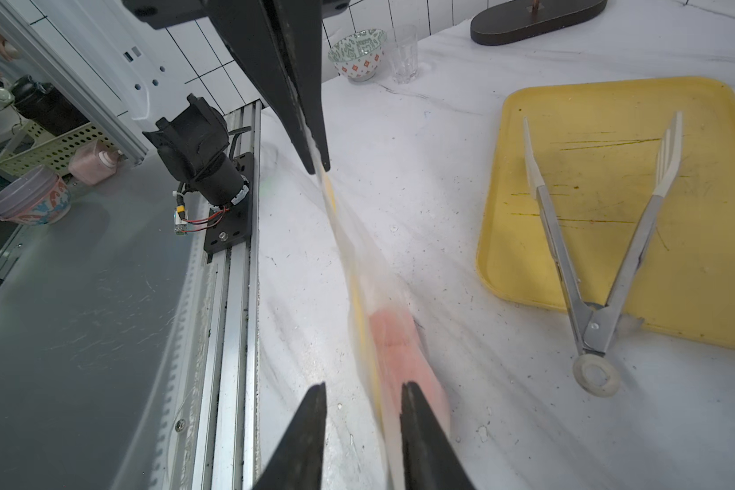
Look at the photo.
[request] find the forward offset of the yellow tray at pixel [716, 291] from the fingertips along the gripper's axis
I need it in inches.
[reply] 4.8 inches
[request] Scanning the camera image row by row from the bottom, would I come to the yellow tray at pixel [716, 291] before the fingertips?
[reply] no
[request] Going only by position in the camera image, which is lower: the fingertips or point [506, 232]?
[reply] the fingertips
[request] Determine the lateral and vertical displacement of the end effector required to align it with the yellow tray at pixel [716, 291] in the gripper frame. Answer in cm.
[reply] 26.7 centimeters to the right / 5.2 centimeters down
